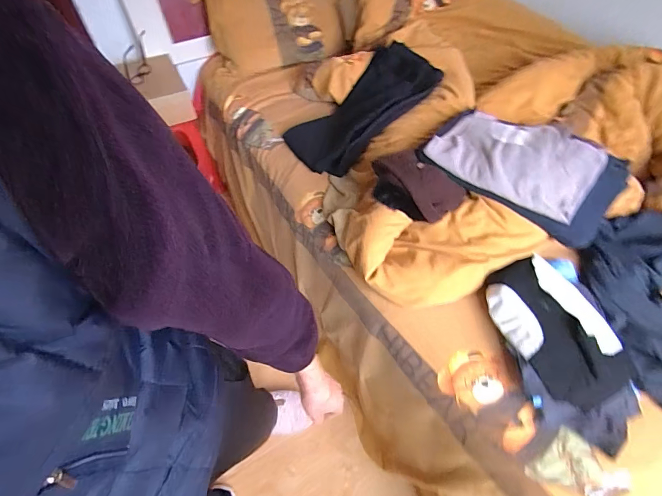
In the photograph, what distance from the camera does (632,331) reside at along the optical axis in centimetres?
80.1

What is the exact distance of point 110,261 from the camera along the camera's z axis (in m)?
0.147

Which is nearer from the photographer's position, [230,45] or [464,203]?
[464,203]

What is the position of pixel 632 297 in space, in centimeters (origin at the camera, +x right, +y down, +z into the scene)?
(69.2, 11.3, 83.4)

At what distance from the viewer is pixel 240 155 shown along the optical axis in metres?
1.367

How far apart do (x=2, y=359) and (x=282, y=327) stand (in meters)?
0.264

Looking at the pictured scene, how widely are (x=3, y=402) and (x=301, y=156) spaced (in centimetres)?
112.3

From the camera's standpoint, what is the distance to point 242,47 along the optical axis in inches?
56.29

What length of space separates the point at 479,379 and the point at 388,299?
0.863 ft

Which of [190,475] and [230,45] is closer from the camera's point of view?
[190,475]

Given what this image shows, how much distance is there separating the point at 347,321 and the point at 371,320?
129mm

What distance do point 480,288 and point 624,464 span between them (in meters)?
0.406

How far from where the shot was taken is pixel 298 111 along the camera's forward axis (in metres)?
1.354

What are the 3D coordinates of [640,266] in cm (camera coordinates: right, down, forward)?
(74.2, 4.5, 87.3)

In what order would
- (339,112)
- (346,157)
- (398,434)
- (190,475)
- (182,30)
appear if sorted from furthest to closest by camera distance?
(182,30)
(339,112)
(346,157)
(398,434)
(190,475)

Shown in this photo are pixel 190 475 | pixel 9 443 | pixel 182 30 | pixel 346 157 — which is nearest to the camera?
pixel 9 443

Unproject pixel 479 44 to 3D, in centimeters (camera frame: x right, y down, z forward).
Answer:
(60.1, -82.5, 149.5)

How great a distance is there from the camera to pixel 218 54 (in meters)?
1.503

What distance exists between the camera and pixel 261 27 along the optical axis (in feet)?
4.522

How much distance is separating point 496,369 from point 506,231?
318 millimetres

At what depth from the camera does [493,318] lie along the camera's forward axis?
0.817 metres

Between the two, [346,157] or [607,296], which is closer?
[607,296]

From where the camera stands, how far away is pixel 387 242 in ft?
2.885
